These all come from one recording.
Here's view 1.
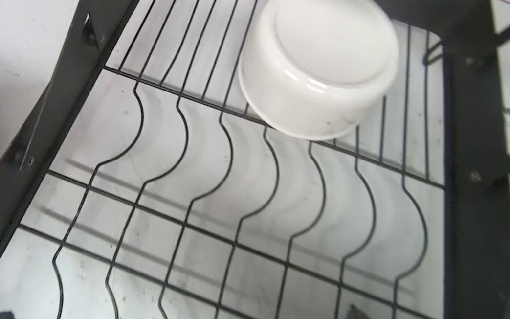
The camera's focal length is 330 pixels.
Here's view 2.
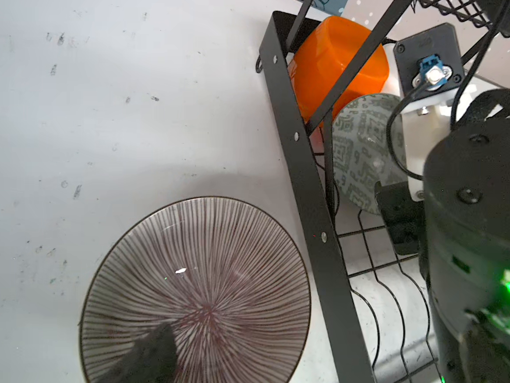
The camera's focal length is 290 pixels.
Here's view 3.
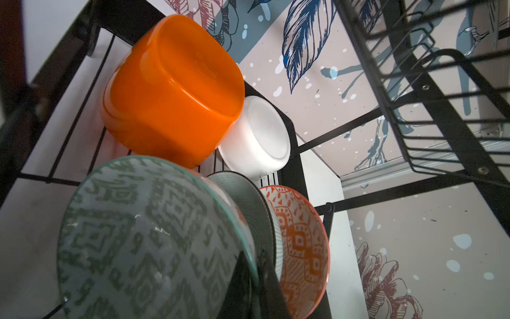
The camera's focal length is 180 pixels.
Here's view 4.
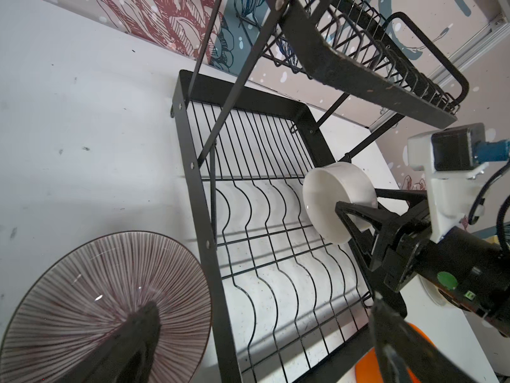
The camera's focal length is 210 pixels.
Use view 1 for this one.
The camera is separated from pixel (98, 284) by 203 mm.
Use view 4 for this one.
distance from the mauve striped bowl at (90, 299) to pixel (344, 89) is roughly 235 mm
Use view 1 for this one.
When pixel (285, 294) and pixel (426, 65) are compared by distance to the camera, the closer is pixel (285, 294).
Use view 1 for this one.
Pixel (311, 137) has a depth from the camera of 261 mm.
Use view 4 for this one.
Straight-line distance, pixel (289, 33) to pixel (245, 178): 228 mm.
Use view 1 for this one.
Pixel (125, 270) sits 207 mm from the camera.
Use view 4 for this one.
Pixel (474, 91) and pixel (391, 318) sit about 814 mm from each other.
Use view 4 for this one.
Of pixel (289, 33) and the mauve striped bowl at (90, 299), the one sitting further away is the mauve striped bowl at (90, 299).
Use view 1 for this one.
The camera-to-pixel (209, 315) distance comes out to 218 mm.
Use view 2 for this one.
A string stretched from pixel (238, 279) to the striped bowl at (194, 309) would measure 32 mm.
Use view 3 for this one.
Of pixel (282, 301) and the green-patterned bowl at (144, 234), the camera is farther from the green-patterned bowl at (144, 234).
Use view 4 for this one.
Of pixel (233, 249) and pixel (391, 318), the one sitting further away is pixel (233, 249).
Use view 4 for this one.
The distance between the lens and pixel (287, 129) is 494 mm.
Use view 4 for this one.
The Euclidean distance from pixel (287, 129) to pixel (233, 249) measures 308 mm.
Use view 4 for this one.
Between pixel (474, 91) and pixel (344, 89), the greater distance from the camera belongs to pixel (474, 91).
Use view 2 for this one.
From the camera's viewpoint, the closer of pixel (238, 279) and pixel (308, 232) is pixel (238, 279).
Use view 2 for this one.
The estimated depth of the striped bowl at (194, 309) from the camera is 214 mm.
